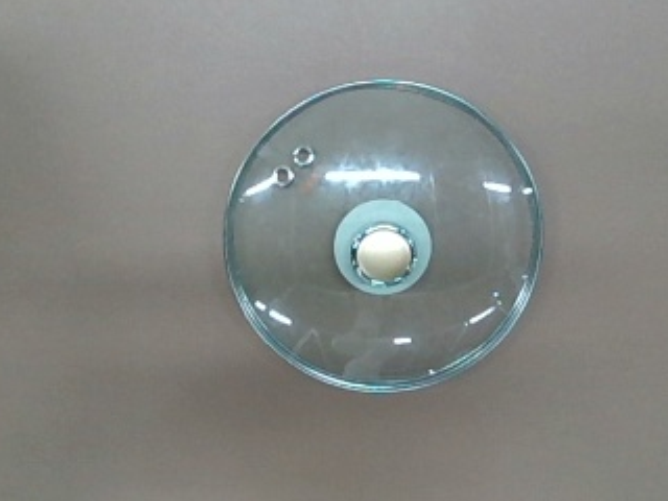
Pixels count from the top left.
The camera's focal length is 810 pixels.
| breadth of the lid located at [383, 228] | 24 centimeters |
| depth at the lid located at [383, 228] | 59 centimeters |
